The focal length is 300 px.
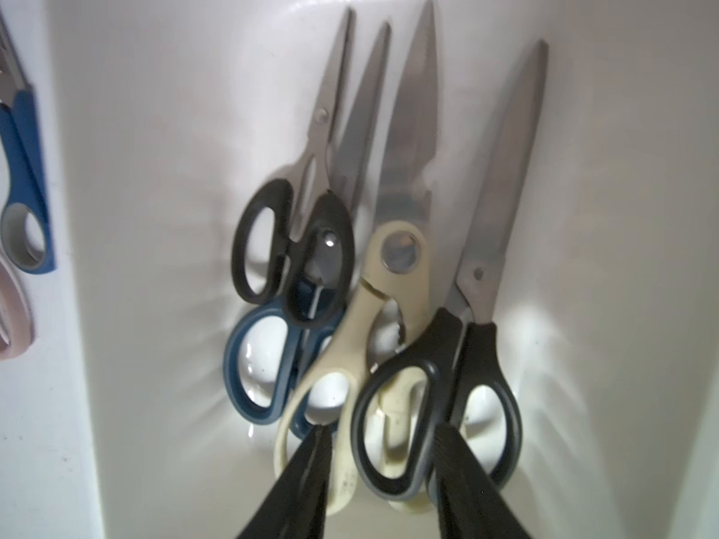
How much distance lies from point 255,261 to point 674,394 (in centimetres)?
14.9

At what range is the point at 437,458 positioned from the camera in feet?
0.283

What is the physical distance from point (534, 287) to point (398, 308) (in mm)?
56

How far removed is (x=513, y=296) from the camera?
122 millimetres

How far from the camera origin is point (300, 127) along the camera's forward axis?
0.424 feet

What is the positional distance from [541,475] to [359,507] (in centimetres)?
8.4

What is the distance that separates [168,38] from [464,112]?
0.341ft

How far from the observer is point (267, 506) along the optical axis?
0.213ft

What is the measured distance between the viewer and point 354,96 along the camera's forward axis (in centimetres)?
12.2

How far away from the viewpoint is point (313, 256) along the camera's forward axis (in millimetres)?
128

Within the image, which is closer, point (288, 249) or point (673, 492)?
point (673, 492)

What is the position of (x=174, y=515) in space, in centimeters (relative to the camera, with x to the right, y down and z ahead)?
(-7.3, 9.1, 12.5)

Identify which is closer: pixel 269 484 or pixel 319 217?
pixel 319 217

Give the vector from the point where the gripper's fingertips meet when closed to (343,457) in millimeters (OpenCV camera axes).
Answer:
(-13, 24, 33)

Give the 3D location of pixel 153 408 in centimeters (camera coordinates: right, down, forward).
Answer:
(-7.5, 4.7, 11.5)

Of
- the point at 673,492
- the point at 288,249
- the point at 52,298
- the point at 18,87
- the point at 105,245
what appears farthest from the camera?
the point at 52,298

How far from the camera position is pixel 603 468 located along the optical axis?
0.089 meters

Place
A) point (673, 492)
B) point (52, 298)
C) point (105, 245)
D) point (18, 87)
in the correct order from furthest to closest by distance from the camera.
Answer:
point (52, 298)
point (18, 87)
point (105, 245)
point (673, 492)

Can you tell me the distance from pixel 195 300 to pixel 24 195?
0.118 meters

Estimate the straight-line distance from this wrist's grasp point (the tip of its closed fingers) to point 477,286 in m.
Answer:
0.060

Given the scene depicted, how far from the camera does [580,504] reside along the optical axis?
0.098 metres

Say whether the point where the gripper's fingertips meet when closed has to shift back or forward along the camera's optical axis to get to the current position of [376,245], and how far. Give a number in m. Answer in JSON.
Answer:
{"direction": "forward", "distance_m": 0.021}

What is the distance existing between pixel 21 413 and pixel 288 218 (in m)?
0.217

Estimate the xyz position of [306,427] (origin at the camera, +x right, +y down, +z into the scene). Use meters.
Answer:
(-0.025, 0.070, 0.146)

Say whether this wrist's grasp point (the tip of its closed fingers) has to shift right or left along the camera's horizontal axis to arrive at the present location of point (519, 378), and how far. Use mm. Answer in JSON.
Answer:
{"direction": "right", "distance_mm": 63}

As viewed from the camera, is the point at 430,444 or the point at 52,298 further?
the point at 52,298

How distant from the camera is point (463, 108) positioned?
0.114 m
